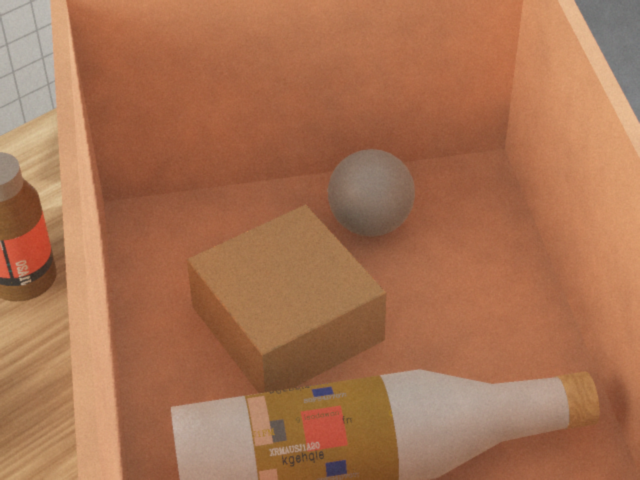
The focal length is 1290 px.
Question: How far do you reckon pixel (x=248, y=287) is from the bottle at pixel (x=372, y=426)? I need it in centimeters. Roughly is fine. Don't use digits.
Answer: thirteen centimetres

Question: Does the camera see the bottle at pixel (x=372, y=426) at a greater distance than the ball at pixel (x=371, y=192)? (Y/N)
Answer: N

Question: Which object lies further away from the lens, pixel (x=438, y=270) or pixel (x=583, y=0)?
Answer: pixel (x=583, y=0)

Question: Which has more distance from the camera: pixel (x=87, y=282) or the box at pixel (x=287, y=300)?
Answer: the box at pixel (x=287, y=300)

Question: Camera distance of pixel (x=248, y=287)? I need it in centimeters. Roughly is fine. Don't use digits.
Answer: seventy-six centimetres

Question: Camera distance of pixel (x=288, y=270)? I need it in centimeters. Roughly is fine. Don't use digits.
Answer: seventy-seven centimetres

